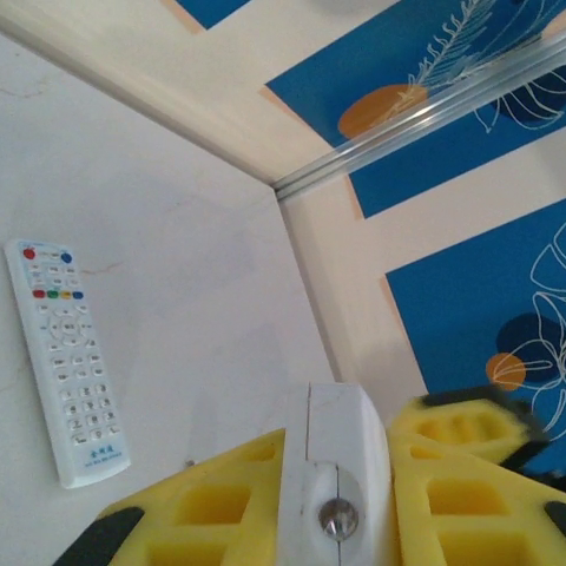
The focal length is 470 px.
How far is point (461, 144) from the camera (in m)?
0.814
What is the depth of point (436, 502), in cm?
7.1
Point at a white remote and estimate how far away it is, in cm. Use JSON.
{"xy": [81, 415], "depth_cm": 31.9}
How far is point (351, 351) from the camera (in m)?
0.848
